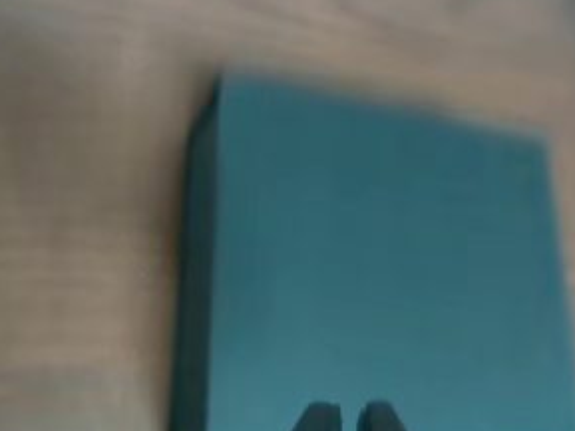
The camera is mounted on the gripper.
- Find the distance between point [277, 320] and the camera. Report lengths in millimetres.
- 284 millimetres
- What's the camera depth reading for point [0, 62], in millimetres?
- 363 millimetres
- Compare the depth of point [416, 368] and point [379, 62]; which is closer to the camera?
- point [416, 368]
